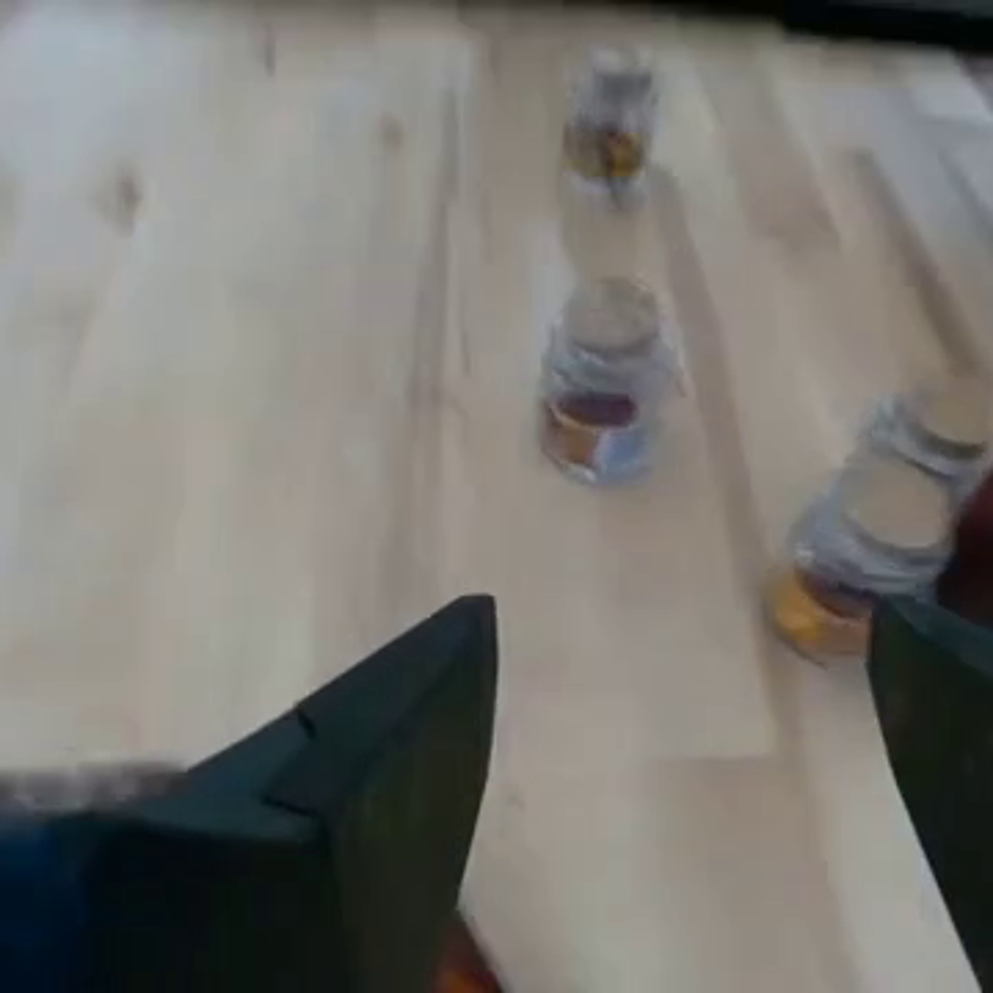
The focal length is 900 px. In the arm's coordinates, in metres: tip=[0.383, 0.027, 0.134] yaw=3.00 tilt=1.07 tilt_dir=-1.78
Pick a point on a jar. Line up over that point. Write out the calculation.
Jar: pixel (610, 357)
Going straight down, the gripper lands at: (581, 944)
Error right in the image ≈ 0.002 m
Error up in the image ≈ 0.152 m
Image right, in the arm's axes = (cos(yaw), sin(yaw)) = (cos(3.00), sin(3.00)) = (-0.990, 0.141)
Image up, in the arm's axes = (-sin(yaw), cos(yaw)) = (-0.141, -0.990)
Move = error right × image right + error up × image up = 0.002 × (-0.990, 0.141) + 0.152 × (-0.141, -0.990) = (-0.023, -0.150) m
New position = tip + move = (0.383, 0.027) + (-0.023, -0.150) = (0.360, -0.123) m
Length of the move = √((-0.023)² + (-0.150)²) = 0.152 m
Lined up to begin with (within 0.02 m)? 0.152 ≥ 0.02, so no
